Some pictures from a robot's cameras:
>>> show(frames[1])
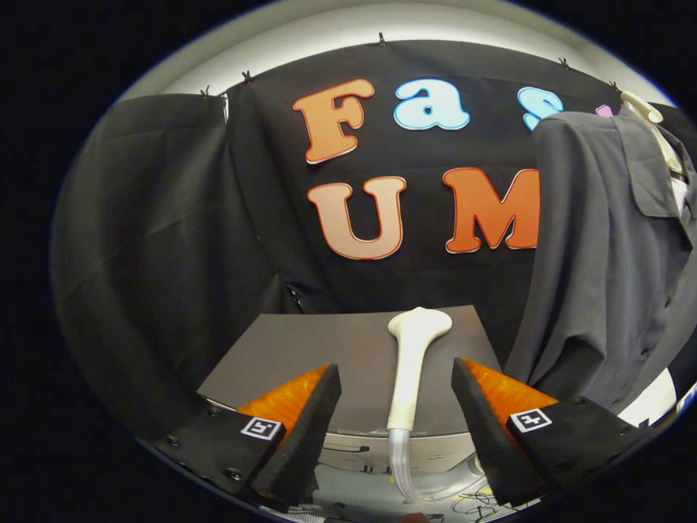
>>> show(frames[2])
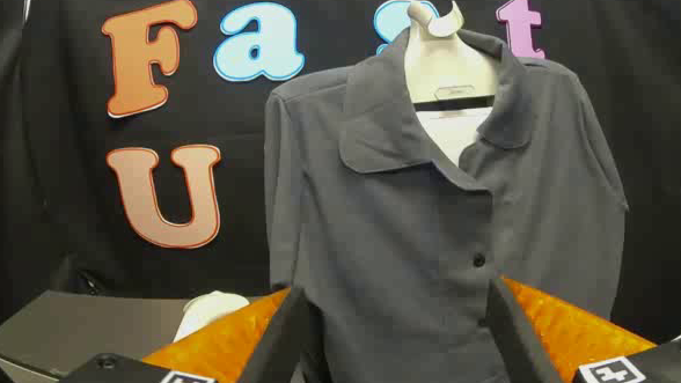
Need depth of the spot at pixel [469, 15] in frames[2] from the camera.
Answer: 1015 mm
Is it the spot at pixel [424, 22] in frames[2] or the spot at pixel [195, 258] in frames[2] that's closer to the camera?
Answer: The spot at pixel [424, 22] in frames[2]
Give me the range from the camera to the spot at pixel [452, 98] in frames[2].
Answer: 405 mm
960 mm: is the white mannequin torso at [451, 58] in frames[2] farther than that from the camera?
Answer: No
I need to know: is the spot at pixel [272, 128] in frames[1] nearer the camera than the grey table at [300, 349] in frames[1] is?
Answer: No
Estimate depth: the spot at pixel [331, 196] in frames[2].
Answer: 400 mm
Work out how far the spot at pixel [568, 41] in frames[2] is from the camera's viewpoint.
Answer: 1063 mm
